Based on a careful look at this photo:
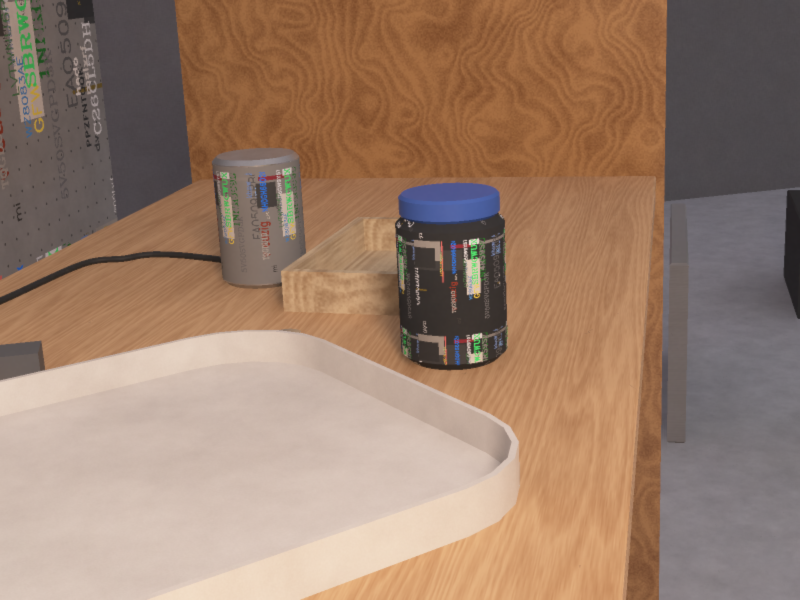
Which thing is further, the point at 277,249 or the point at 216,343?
the point at 277,249

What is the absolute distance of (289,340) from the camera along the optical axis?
32.05 inches

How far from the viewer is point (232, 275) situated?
1.024 m

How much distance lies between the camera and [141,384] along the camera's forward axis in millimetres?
793

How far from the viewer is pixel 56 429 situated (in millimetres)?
722

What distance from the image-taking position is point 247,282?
1.018m

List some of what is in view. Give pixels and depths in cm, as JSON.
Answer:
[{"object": "can", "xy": [258, 215], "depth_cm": 100.1}]

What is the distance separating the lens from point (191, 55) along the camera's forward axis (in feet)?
4.959

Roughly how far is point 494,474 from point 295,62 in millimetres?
998

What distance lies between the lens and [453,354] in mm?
790

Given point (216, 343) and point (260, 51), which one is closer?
point (216, 343)

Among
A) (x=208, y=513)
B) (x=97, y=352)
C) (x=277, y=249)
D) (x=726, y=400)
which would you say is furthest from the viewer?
(x=726, y=400)

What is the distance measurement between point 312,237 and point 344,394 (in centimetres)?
46.4

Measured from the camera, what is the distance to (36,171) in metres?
1.411

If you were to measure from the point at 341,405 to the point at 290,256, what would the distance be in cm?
30.6

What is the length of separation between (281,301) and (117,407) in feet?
0.821

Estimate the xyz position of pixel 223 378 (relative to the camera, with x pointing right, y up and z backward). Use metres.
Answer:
(-0.117, -0.052, -0.796)

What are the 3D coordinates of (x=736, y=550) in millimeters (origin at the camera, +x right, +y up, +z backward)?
(564, -420, -2012)
